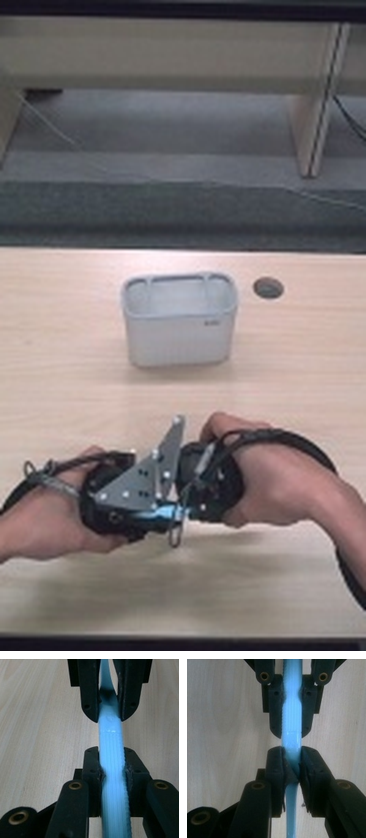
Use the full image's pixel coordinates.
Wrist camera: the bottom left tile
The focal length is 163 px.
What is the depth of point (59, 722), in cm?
16.0
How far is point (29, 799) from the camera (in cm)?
12.9
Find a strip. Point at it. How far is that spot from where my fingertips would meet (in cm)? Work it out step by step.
Where the fingertips would meet: at (109, 759), depth ≈ 11.4 cm
Strip: at (111, 767), depth ≈ 8.0 cm
Forward = object depth − fingertip depth = 8.0 − 11.4 = -3.4 cm
Right of the fingertips ≈ -0.2 cm
Down from the fingertips ≈ 0.2 cm
Total distance = √(forward² + right² + down²) = √((-3.4)² + (-0.2)² + 0.2²) = 3.4 cm
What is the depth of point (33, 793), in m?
0.131
